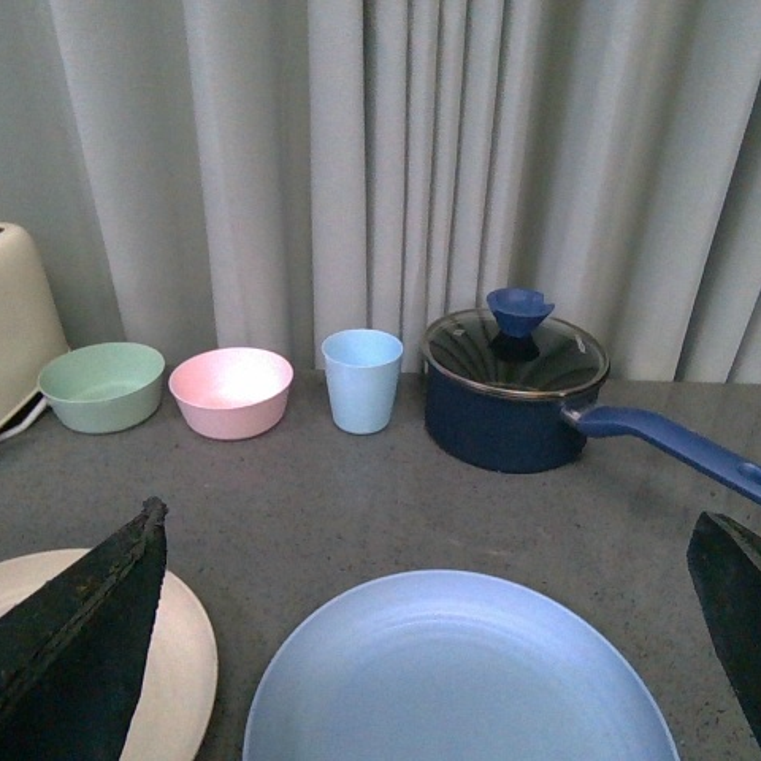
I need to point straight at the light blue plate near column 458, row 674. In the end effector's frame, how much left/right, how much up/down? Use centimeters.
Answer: Right: 4.4 centimeters, down: 27.1 centimeters
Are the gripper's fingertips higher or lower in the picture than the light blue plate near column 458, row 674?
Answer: Higher
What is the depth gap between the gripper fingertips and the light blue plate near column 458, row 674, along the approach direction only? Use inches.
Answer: 6.6 inches
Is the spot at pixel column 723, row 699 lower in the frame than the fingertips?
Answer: Yes
